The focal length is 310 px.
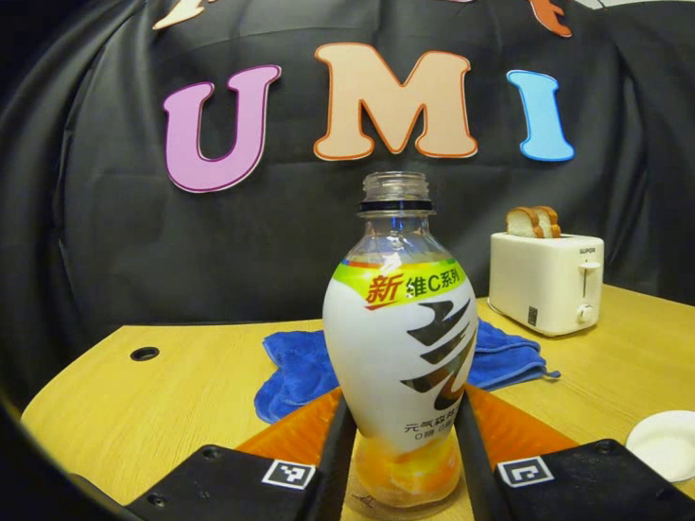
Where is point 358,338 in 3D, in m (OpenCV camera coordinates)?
(0.003, 0.028, 0.095)

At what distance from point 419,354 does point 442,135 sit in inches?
24.23

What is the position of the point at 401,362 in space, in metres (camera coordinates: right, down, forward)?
(0.016, 0.037, 0.091)

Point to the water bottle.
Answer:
[401,355]

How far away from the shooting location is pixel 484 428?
0.296 ft

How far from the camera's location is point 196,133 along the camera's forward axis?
1.739ft

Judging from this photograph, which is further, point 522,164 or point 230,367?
point 522,164

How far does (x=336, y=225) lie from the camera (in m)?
0.592

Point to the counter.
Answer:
[151,402]

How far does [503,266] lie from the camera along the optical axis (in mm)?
466

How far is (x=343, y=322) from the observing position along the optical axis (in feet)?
0.323

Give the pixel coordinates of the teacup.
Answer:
(676, 444)

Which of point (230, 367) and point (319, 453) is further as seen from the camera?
point (230, 367)

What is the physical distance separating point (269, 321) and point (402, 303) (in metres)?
0.570

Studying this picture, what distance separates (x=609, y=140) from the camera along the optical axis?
0.551 metres

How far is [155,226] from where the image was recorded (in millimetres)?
545

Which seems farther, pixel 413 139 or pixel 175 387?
pixel 413 139

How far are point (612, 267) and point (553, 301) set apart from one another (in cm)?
57.3

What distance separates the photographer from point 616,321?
363 mm

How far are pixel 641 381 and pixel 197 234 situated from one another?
0.766 m
